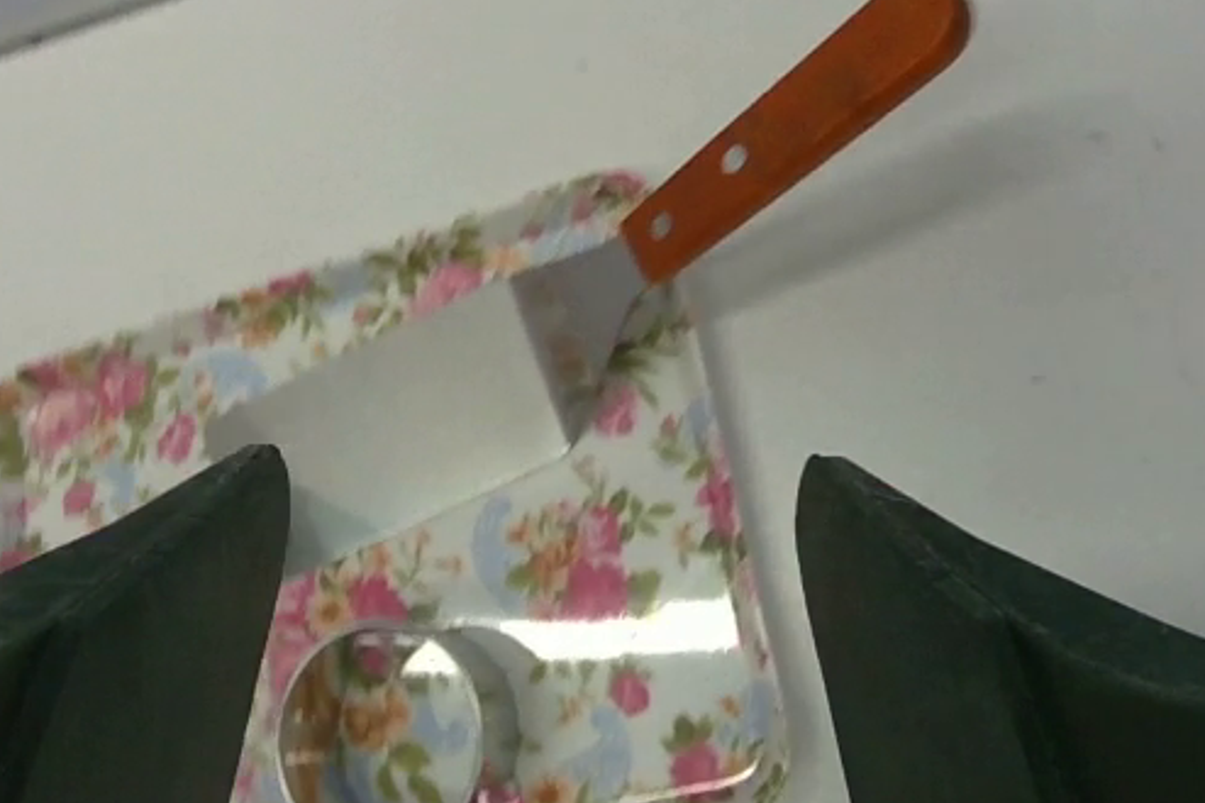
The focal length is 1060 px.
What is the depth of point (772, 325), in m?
0.35
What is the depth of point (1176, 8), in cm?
33.3
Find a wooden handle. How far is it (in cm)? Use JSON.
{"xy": [893, 42], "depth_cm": 26.3}
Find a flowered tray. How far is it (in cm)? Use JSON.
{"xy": [586, 560], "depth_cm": 34.6}
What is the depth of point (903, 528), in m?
0.11
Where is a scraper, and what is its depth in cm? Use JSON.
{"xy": [442, 408], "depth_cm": 37.7}
